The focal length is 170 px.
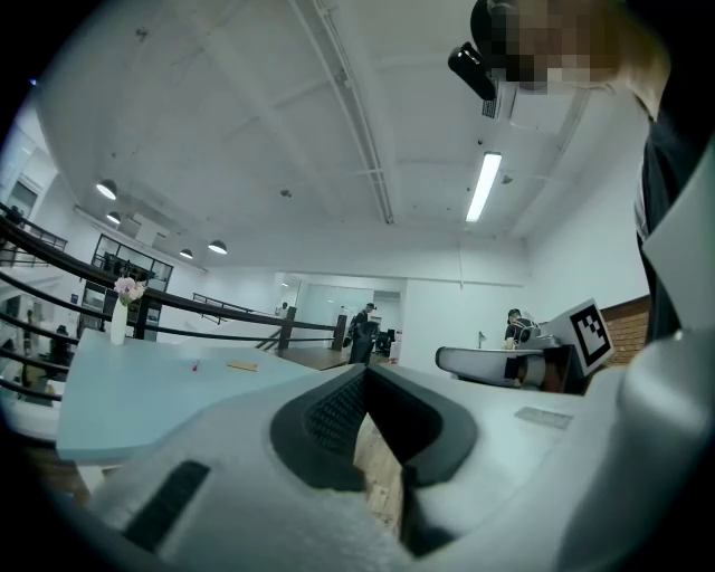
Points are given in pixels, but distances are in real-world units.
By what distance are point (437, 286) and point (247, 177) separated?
4.49 meters

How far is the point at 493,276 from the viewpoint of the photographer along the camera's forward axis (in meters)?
2.83

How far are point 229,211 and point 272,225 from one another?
1313mm

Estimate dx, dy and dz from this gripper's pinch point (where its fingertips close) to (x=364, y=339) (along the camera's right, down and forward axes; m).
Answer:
(0.003, 0.443, 1.351)

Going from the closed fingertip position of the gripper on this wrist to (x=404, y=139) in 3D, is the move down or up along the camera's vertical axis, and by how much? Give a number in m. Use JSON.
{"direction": "up", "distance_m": 2.063}

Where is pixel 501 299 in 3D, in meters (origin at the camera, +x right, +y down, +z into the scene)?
(2.637, 0.318, 2.715)

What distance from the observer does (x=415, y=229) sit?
137.91 inches

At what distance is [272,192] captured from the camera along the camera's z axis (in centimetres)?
324.8

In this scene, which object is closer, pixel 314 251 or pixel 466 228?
pixel 466 228

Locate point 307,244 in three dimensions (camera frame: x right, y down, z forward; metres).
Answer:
(-1.406, -0.996, 4.082)

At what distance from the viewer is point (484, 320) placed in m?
2.73

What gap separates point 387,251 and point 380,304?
238.9cm

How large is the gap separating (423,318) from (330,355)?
1.94 m

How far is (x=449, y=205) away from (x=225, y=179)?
4.76 m

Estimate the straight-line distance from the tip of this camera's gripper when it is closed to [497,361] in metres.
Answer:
0.12

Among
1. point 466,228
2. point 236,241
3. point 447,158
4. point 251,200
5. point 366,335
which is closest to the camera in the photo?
point 366,335

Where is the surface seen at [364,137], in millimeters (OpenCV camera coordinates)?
(16, -2009, 1903)

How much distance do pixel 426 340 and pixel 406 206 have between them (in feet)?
8.74

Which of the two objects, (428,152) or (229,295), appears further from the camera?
(229,295)

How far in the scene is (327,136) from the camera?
2079 mm

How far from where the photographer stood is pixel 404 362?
9.754ft

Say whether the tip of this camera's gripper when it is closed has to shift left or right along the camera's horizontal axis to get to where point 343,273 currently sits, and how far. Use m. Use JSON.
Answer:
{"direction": "left", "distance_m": 0.444}

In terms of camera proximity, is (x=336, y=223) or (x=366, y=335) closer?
(x=366, y=335)

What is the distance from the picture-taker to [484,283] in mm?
2858

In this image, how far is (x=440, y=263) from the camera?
10.441 feet

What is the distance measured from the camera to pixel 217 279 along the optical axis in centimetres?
513.7

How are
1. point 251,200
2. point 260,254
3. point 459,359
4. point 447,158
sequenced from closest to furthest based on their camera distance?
point 459,359 < point 447,158 < point 251,200 < point 260,254
